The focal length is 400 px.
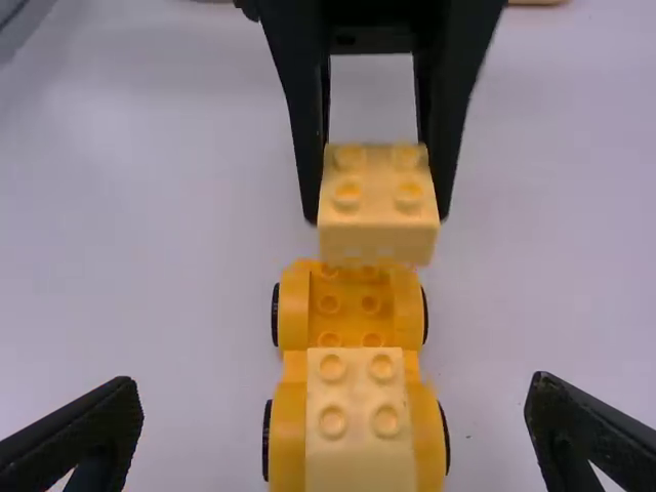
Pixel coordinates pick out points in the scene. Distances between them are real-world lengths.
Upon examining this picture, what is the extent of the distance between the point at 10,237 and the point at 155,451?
0.142m

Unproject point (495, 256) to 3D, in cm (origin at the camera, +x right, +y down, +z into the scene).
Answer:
(8.4, 0.3, 20.3)

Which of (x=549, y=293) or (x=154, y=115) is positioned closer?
(x=549, y=293)

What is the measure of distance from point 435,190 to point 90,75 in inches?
11.61

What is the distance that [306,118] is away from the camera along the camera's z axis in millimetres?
108

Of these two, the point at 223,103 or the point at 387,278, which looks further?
the point at 223,103

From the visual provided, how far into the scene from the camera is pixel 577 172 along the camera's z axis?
240 mm

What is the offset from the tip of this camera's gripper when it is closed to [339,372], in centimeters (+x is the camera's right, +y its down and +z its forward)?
(0.3, 0.4, 3.2)

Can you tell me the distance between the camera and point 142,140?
252 mm

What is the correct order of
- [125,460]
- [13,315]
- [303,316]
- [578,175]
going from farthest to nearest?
[578,175] > [13,315] > [303,316] > [125,460]

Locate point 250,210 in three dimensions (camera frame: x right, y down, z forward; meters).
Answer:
(-0.043, -0.022, 0.219)

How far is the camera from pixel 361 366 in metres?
0.130

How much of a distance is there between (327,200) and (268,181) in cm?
13.0

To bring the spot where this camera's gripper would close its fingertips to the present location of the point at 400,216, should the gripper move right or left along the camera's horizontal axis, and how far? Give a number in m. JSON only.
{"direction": "right", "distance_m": 0.018}

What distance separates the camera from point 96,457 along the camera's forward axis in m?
0.082

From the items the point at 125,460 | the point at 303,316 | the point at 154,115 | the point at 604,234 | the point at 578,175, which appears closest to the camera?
the point at 125,460

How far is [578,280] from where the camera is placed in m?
0.195

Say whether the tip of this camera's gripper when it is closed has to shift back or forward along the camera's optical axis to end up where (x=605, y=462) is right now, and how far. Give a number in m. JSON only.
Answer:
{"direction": "back", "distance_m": 0.026}

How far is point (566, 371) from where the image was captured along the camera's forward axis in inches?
6.66

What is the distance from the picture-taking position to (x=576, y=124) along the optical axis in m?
0.266

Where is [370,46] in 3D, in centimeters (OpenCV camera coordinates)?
(1.6, -7.8, 15.2)

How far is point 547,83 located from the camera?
0.294 meters

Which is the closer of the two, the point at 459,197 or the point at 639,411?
the point at 639,411

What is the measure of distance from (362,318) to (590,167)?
0.186m

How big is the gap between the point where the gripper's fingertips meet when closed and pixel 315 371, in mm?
34

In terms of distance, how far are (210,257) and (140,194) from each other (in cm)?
6.3

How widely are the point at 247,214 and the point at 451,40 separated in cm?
14.2
